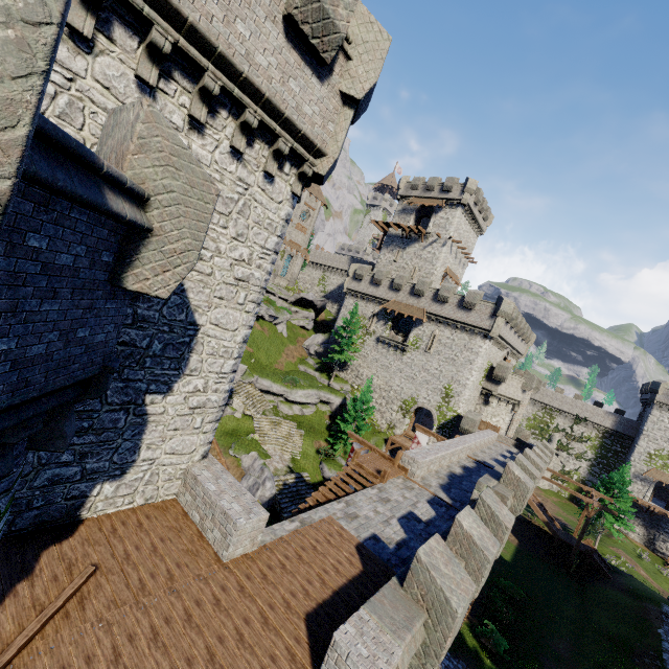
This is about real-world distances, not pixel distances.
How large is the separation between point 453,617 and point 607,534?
188 ft

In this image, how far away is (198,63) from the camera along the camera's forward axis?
632 centimetres

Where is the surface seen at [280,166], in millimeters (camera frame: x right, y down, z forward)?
(-1388, -4326, 8625)

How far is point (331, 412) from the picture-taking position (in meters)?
37.3

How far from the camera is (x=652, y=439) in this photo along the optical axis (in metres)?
49.3

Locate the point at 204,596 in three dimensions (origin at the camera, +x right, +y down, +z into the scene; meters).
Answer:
(-2.68, 5.39, 6.88)

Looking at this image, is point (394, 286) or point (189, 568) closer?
point (189, 568)

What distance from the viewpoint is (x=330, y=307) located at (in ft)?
211

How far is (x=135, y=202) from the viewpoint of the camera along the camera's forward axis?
13.4 feet

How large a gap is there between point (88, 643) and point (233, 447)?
76.1 ft

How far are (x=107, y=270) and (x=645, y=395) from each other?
7472cm

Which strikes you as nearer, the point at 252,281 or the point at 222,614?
the point at 222,614

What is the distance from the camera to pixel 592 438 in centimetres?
5566

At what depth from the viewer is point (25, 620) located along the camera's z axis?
213 inches

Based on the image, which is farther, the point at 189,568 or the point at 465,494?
the point at 465,494

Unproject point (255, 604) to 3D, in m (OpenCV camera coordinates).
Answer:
(-1.68, 5.74, 7.11)

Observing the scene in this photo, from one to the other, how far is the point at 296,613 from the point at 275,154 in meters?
10.6

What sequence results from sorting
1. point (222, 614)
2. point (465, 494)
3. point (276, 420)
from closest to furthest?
point (222, 614) < point (465, 494) < point (276, 420)

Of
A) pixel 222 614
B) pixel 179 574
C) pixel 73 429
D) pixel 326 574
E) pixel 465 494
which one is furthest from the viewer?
pixel 465 494

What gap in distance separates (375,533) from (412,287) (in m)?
32.5

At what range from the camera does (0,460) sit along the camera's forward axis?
3.95 m

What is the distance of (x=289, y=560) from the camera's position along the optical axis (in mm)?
8625

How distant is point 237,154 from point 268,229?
1.88 m
